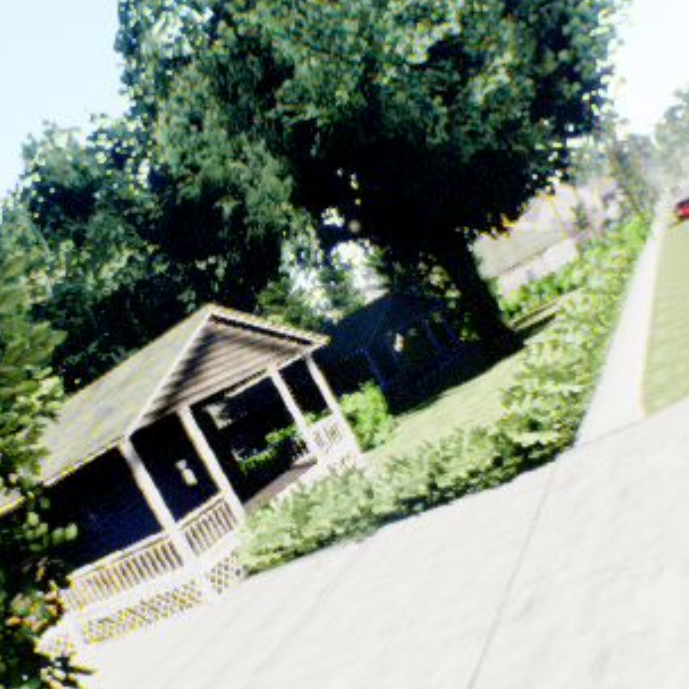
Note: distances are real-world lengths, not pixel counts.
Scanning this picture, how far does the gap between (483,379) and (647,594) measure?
78.1 ft

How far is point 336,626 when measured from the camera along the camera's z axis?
1105 cm

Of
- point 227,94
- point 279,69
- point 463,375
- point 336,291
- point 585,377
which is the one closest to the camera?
point 585,377

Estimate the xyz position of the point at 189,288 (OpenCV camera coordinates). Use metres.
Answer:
(-7.93, -2.69, 36.49)

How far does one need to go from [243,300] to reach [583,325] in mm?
38108

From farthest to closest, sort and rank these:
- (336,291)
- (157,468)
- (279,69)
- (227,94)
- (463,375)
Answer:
(336,291) > (463,375) > (227,94) > (279,69) > (157,468)

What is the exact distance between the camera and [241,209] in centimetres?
2868

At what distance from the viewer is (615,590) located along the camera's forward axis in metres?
7.86

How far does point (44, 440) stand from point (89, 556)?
146 inches

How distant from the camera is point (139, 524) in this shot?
2193 cm

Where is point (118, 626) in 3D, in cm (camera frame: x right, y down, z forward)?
(-644, 805, 1944)

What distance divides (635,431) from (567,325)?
11328 millimetres

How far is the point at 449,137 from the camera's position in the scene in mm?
24908

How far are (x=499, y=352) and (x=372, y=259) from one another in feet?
90.1

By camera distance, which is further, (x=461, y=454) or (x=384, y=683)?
(x=461, y=454)

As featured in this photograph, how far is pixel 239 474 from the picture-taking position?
27.2 metres

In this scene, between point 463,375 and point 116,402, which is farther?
point 463,375

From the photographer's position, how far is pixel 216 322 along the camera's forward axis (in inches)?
849

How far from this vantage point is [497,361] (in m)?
34.4

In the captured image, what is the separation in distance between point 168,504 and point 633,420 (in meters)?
15.3

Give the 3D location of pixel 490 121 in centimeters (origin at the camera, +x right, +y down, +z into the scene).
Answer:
(446, -687, 2415)

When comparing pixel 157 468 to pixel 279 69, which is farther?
pixel 279 69

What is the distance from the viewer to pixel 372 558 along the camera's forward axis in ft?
44.9
